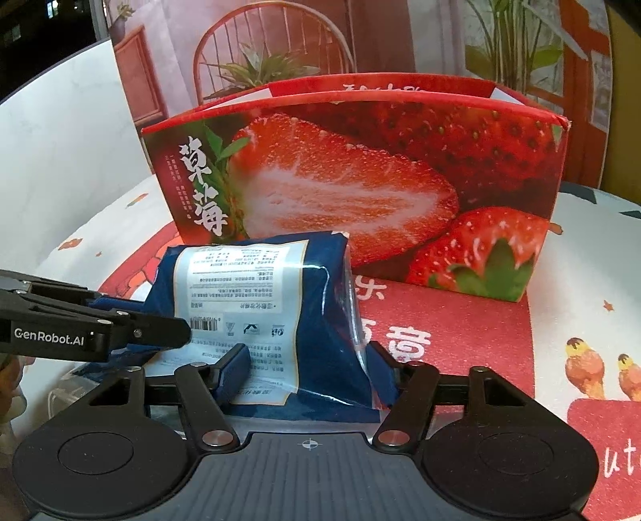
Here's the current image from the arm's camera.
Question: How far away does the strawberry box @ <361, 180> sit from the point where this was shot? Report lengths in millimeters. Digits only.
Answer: 174

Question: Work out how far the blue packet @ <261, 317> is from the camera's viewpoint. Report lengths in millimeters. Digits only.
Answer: 145

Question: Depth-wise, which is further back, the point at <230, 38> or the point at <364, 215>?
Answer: point at <230, 38>

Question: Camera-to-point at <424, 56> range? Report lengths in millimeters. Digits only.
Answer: 393

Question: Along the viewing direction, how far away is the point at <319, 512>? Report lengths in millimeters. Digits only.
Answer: 38

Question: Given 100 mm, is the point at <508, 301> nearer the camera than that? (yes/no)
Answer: No

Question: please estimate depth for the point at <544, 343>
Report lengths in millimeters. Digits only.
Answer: 149

